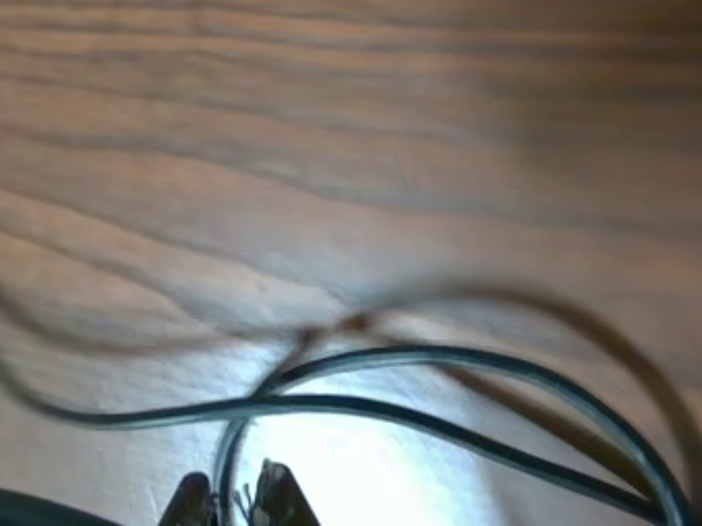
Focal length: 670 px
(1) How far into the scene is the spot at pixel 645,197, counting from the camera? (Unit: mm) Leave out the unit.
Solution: 159
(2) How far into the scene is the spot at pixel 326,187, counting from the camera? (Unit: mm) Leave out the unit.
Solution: 175
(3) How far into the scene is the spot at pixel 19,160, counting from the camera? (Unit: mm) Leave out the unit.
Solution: 195
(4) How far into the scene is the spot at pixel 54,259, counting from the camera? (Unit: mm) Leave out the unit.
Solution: 199
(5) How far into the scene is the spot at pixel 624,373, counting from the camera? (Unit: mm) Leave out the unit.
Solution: 168
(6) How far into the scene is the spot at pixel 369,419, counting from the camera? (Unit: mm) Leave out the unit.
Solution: 185
